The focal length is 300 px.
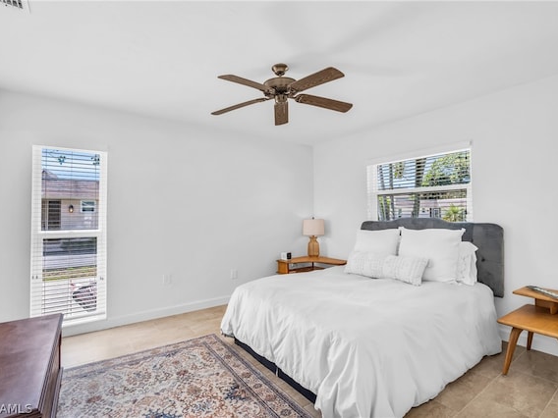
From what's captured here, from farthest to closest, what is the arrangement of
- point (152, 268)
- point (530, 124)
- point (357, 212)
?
point (357, 212) → point (152, 268) → point (530, 124)

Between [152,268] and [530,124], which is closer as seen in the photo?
[530,124]

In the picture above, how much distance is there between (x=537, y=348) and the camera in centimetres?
274

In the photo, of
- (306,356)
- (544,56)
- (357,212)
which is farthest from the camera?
(357,212)

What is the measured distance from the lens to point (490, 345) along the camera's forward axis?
2571 mm

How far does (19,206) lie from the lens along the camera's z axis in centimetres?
288

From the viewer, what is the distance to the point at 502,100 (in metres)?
2.96

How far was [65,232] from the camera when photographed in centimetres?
312

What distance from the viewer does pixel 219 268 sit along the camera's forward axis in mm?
4158

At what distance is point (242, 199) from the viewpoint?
441cm

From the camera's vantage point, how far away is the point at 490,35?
2047 millimetres

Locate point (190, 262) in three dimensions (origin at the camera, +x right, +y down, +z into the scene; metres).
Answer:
(-1.16, 0.70, 3.91)

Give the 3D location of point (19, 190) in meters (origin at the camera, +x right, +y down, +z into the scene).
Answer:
(-2.51, -0.18, 2.89)

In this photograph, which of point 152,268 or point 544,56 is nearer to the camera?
point 544,56

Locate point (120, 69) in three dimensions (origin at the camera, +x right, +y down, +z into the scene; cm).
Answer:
(-130, -114, 245)

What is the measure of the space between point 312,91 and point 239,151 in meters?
1.75

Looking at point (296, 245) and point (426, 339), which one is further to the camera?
point (296, 245)

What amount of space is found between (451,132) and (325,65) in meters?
1.84

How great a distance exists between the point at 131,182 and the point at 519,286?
4179 millimetres

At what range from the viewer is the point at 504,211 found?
2.96 meters

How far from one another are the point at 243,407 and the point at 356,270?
178cm

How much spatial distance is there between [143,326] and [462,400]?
3.06 m

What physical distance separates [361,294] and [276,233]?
95.5 inches
